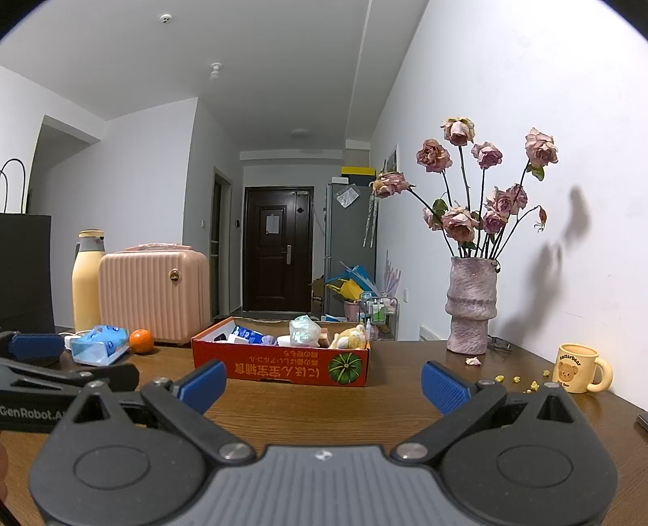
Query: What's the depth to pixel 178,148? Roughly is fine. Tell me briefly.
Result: I'd say 104 inches.
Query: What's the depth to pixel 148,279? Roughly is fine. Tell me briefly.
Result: I'd say 26 inches.
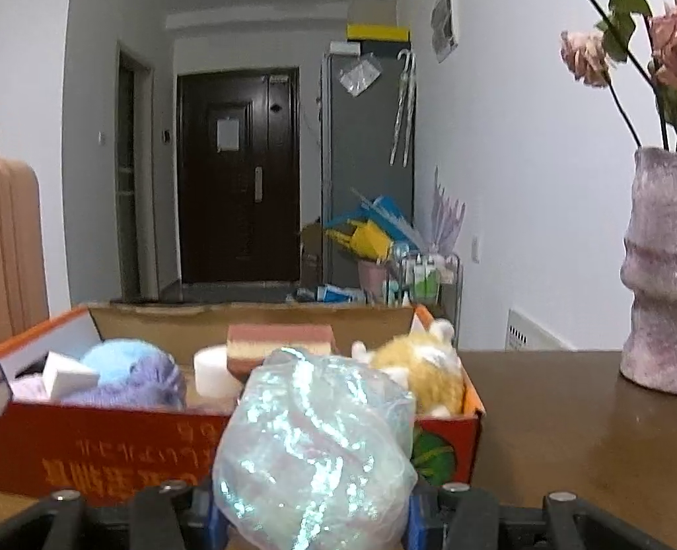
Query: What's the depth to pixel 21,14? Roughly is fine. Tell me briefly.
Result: I'd say 86 inches.
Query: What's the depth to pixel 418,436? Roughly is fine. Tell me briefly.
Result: I'd say 9 inches.
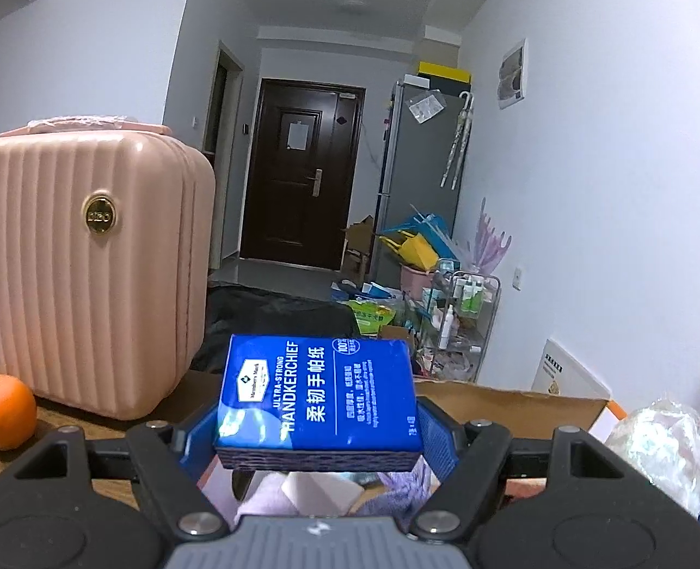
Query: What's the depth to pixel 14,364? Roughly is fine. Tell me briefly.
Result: I'd say 10 inches.
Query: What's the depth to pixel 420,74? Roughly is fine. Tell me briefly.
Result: I'd say 108 inches.
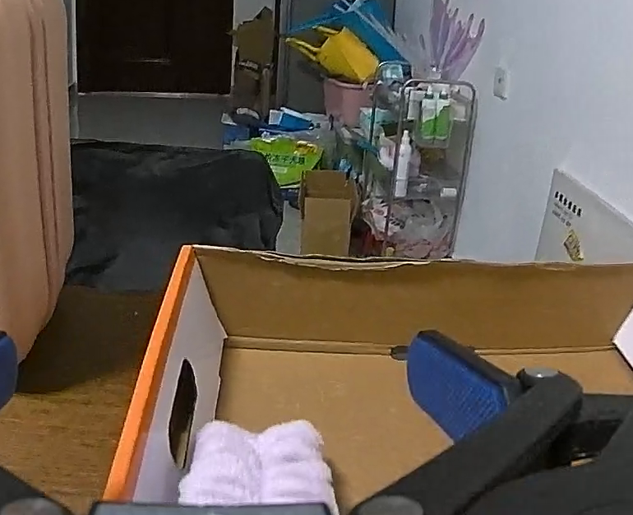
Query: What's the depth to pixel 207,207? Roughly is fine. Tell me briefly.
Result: I'd say 43 inches.
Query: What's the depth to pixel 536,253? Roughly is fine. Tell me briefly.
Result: I'd say 60 inches.
